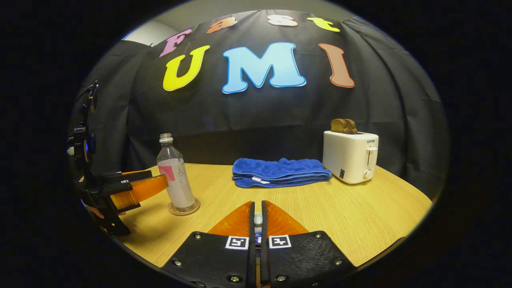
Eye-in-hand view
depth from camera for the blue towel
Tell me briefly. 418 millimeters.
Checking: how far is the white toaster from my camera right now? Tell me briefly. Maybe 285 millimeters.
